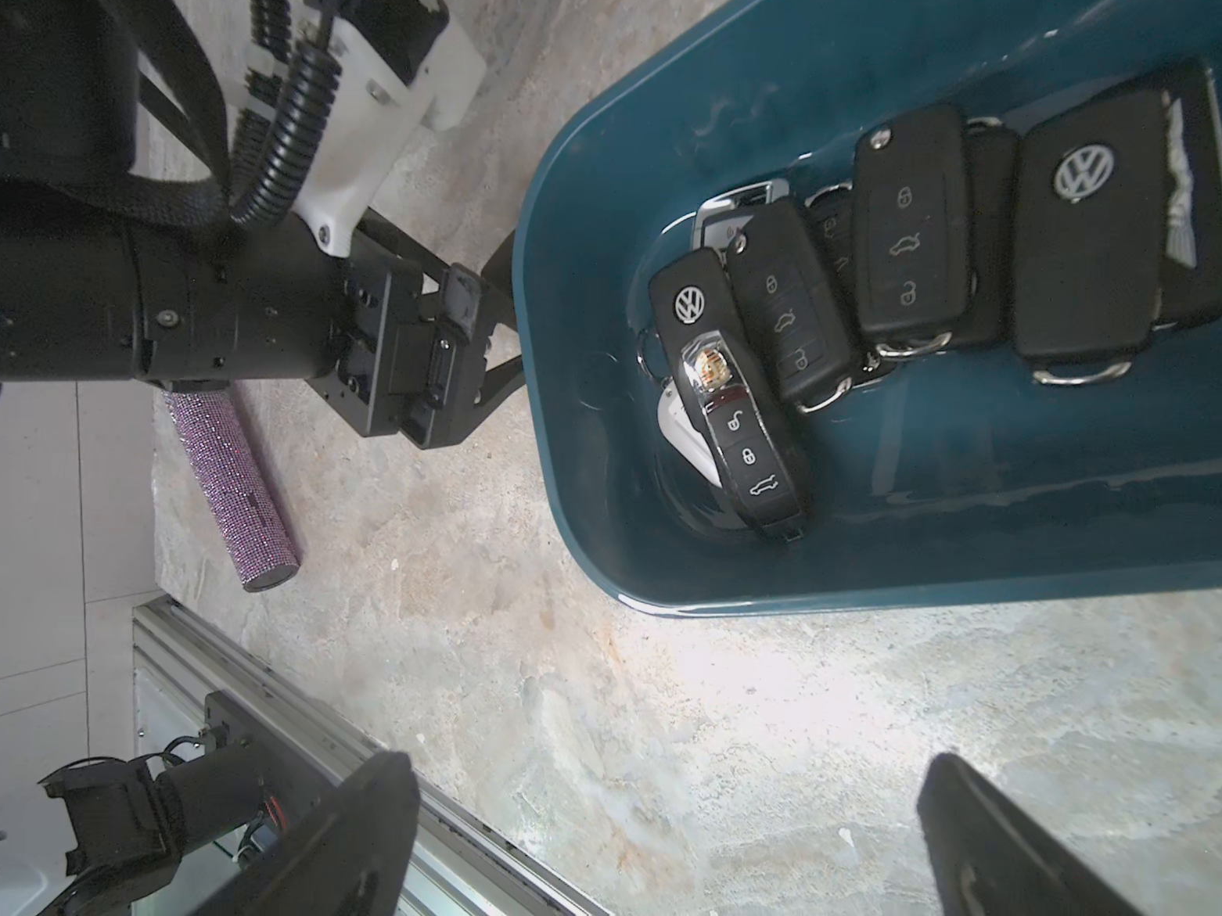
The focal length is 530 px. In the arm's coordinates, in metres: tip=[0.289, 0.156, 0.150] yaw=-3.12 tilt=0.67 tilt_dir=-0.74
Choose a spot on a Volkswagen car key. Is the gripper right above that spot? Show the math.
Volkswagen car key: pixel (911, 213)
Spot straight below the gripper: (837, 593)
Gap right in the image ≈ 0.029 m
Gap up in the image ≈ 0.123 m
Image right, in the arm's axes = (cos(yaw), sin(yaw)) = (cos(-3.12), sin(-3.12)) = (-1.000, -0.022)
Image up, in the arm's axes = (-sin(yaw), cos(yaw)) = (0.022, -1.000)
Move = gap right × image right + gap up × image up = 0.029 × (-1.000, -0.022) + 0.123 × (0.022, -1.000) = (-0.026, -0.124) m
Goal = tip + move = (0.289, 0.156) + (-0.026, -0.124) = (0.263, 0.032) m
Length of the move = √((-0.026)² + (-0.124)²) = 0.127 m
Lined up (within 0.02 m)? 0.127 ≥ 0.02, so no
